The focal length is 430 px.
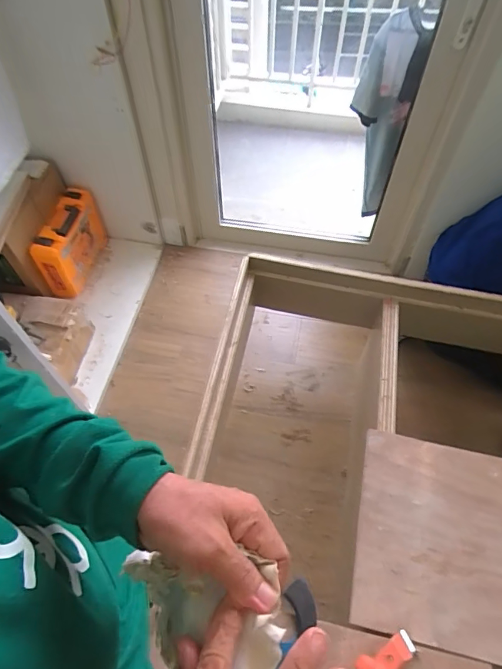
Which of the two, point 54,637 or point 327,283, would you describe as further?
point 327,283

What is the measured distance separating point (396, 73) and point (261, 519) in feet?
4.44

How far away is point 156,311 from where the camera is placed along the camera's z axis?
1.69 metres

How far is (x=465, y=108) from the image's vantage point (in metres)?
1.22

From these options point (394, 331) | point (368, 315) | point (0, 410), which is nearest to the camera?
point (0, 410)

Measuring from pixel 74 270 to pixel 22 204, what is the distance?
0.28 m

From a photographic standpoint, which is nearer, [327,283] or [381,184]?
[327,283]

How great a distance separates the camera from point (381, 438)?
921mm

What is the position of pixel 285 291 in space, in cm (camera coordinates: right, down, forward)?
(10.0, -12.4, 124.8)

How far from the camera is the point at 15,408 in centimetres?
32.2

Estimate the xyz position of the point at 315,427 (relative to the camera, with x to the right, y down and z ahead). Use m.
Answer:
(0.209, 0.302, 1.390)

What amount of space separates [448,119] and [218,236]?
959 mm

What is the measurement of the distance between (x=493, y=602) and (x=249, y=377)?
90.2 centimetres

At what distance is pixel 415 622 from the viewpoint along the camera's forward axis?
2.458 feet

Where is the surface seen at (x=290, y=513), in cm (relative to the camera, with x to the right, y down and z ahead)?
(11.4, 51.6, 123.7)

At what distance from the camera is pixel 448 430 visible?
139.5 cm

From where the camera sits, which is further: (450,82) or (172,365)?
(172,365)

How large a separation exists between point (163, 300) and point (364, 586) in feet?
4.05

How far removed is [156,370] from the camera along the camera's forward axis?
153.2 centimetres

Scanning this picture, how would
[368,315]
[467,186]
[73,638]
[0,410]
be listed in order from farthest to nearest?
[467,186], [368,315], [0,410], [73,638]

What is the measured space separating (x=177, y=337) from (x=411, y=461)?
97.2 centimetres

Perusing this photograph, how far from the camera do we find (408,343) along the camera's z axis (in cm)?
148.4

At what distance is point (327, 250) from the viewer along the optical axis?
1778 mm
